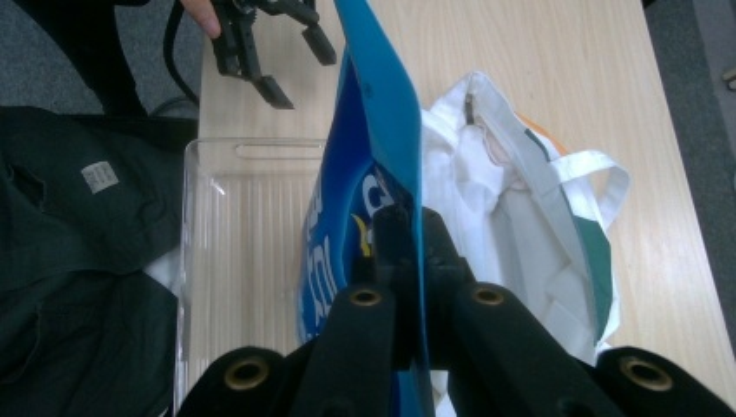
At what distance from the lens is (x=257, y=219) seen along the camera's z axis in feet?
1.257

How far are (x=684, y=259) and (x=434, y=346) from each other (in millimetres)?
525

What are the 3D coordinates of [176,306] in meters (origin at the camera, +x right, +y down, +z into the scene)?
(-0.224, 0.115, 0.440)

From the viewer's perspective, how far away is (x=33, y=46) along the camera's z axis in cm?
108.7

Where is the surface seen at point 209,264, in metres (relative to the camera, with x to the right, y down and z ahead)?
(-0.154, 0.055, 0.366)

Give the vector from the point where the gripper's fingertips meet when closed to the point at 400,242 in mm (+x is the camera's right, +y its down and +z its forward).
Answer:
(-1, 2, -21)

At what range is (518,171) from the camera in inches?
15.33

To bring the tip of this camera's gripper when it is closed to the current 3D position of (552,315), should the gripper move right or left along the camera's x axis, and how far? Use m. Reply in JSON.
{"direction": "right", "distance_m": 0.171}

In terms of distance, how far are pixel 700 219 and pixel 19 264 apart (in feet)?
5.132

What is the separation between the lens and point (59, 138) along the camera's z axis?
44.9 centimetres

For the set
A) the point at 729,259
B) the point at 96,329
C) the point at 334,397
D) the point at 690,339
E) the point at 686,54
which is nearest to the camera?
the point at 334,397

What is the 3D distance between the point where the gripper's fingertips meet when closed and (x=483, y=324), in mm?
51

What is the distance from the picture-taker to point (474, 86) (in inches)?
15.21

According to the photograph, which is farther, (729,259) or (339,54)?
(729,259)

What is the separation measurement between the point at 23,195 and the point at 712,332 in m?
0.753

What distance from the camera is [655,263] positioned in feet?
1.457

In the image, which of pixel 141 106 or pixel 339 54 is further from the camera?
pixel 141 106

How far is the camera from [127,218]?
0.438 m

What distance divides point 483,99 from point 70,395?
1.651 ft

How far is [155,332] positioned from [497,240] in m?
0.396

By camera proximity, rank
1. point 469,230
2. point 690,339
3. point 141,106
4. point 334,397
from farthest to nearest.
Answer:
point 141,106, point 690,339, point 469,230, point 334,397

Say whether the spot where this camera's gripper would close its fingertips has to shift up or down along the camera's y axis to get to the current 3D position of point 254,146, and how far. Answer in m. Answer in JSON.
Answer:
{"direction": "up", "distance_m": 0.072}

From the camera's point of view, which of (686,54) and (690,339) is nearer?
(690,339)

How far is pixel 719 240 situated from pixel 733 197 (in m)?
0.162

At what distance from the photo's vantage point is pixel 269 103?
37.1 cm

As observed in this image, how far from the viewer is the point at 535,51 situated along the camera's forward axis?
487 mm

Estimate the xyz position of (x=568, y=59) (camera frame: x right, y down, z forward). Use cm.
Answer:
(26.4, -19.5, 49.2)
